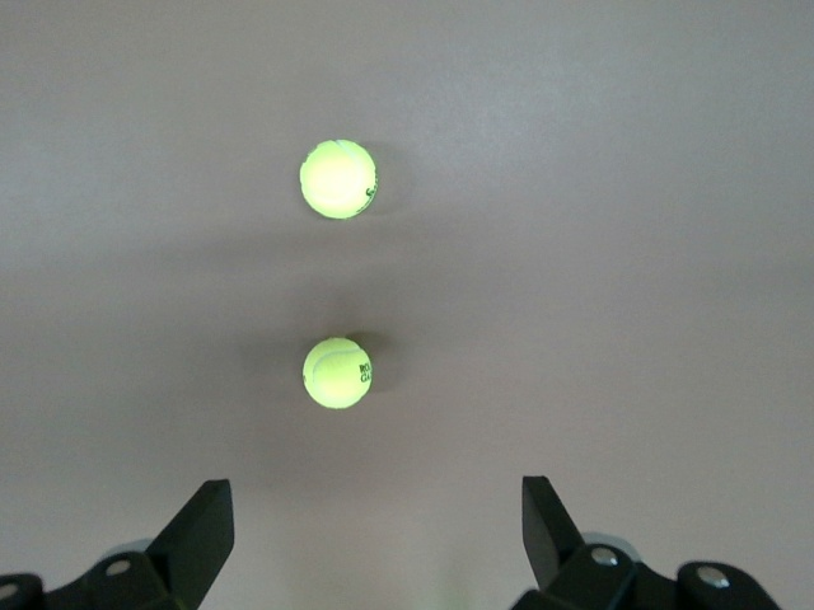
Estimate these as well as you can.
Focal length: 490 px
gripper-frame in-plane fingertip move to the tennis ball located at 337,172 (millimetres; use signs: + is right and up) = [-47, 142]
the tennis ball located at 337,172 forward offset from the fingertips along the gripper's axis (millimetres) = 263
